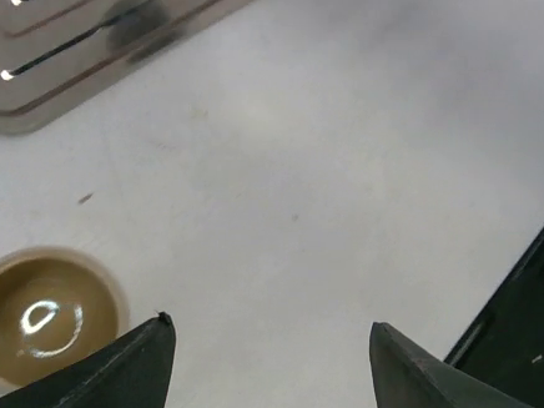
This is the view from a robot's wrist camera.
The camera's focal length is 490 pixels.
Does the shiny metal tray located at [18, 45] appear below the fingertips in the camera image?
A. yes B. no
B

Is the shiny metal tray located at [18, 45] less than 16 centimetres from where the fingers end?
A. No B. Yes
A

